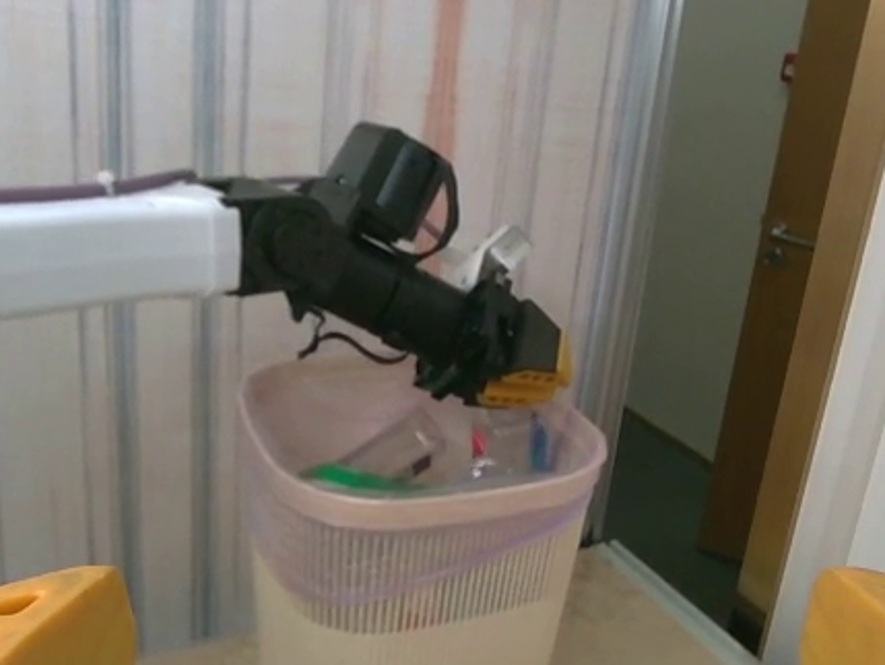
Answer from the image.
Where along the depth axis is the bin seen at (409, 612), counting from the camera, in cm?
roughly 51 centimeters
Does the end effector have to travel left to line up with the bin?
yes
in gripper frame, up/down to the bin, in cm?
33 centimeters down
